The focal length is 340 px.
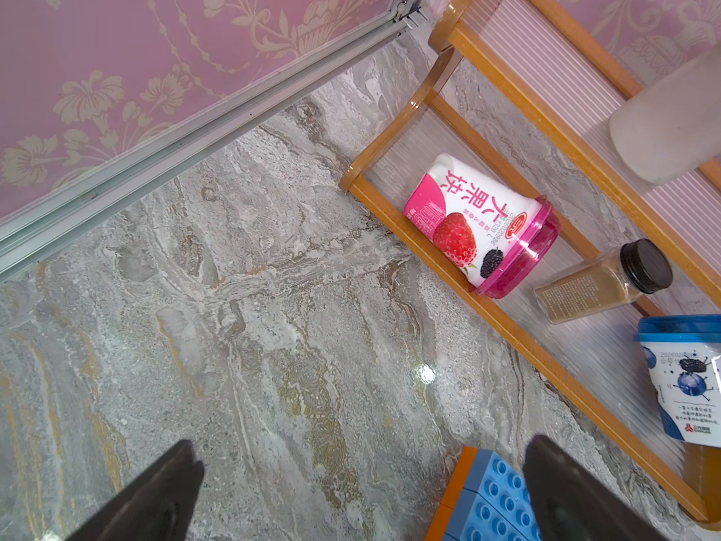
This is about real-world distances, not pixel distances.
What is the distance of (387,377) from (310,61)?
0.39 meters

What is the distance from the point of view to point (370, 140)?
0.38m

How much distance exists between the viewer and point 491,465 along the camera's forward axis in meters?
0.26

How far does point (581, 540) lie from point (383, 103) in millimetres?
407

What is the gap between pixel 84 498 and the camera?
0.670 feet

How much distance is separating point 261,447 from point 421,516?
0.14 m

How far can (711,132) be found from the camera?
20.8cm

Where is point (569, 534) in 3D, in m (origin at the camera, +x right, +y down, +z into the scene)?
(0.049, 0.058, 0.080)

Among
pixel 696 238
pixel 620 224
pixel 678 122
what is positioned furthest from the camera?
pixel 620 224

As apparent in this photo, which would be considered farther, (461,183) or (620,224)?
(620,224)

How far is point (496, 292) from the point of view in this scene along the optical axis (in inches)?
11.46

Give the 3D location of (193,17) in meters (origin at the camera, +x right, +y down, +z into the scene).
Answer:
(-0.139, -0.197, 0.277)

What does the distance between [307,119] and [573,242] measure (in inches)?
13.48

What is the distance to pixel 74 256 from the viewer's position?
0.24 metres

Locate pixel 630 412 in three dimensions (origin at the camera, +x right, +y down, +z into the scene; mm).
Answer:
(291, 143, 364)

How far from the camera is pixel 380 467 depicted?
0.27 metres

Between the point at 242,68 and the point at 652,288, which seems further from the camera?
the point at 242,68

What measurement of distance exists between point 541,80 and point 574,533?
0.27 m

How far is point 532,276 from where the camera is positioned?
1.237 feet

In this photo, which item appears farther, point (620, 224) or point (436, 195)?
point (620, 224)

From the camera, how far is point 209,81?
34.5 centimetres

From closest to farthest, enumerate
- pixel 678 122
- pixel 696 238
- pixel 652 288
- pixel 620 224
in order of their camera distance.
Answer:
pixel 678 122 → pixel 696 238 → pixel 652 288 → pixel 620 224

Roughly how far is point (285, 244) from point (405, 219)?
11.5 cm
